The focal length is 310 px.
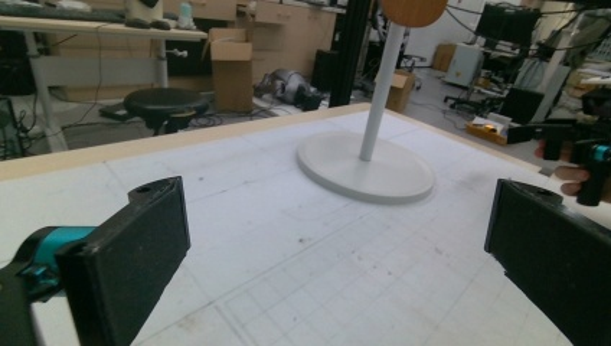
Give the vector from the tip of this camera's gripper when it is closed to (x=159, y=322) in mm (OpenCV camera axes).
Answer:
(-111, 96, 101)

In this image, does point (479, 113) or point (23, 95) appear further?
point (479, 113)

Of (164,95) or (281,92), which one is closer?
(164,95)

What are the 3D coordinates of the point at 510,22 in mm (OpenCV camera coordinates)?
(2104, -1546, 3181)

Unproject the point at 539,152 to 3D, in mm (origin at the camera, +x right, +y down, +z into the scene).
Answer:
(323, -29, 429)

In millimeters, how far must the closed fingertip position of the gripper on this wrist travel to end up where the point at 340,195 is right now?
288

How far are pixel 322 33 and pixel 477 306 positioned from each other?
3475 millimetres

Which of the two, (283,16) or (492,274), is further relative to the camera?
(283,16)

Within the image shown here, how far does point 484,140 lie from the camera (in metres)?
2.73

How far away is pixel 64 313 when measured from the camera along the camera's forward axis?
8.24 inches

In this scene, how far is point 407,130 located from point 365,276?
1.510ft

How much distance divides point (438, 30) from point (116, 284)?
5.12 metres

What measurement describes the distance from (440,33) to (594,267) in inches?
201.57

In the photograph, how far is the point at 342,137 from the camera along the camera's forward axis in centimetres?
54.8

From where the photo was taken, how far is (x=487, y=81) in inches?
169.14

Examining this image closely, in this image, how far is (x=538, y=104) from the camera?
3.02 metres

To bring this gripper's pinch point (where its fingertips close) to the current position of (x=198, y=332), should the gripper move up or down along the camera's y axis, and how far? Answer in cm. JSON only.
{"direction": "down", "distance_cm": 10.1}

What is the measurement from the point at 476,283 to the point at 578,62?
3941mm

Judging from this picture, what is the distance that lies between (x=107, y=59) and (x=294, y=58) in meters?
1.89

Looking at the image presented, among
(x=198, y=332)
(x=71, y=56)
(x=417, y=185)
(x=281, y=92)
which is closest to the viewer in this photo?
(x=198, y=332)

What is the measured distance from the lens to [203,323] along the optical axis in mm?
219

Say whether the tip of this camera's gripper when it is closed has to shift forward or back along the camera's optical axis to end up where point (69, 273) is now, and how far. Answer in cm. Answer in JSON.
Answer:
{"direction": "back", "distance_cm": 6.1}

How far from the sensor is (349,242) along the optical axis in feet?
1.05

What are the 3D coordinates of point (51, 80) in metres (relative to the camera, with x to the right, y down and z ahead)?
(-1.276, -0.467, 1.555)

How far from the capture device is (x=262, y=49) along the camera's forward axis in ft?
9.75

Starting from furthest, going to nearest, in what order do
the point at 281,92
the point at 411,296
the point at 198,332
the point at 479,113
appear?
the point at 479,113
the point at 281,92
the point at 411,296
the point at 198,332

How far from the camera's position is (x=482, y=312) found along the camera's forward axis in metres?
0.27
